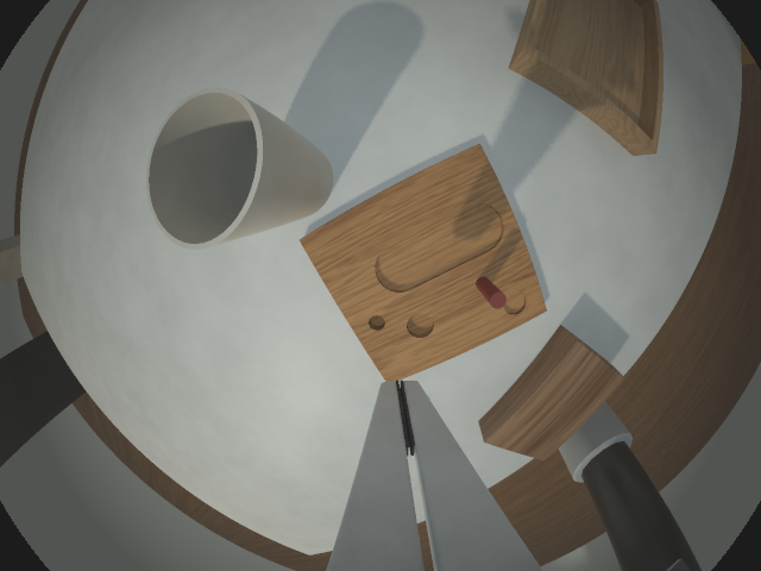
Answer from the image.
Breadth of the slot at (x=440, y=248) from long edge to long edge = 0.03 m
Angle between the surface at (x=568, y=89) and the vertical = 0 deg
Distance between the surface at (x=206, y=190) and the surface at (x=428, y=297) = 0.14 m
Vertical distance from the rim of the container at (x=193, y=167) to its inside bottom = 0.09 m
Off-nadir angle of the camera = 18 deg
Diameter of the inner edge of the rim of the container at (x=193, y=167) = 0.05 m
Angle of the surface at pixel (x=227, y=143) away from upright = 2 deg
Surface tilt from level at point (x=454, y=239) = 0 deg
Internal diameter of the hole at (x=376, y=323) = 0.01 m
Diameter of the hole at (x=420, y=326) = 0.02 m
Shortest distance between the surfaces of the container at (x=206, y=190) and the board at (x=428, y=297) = 0.01 m
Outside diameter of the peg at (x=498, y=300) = 0.01 m
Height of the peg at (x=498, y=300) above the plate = 0.03 m
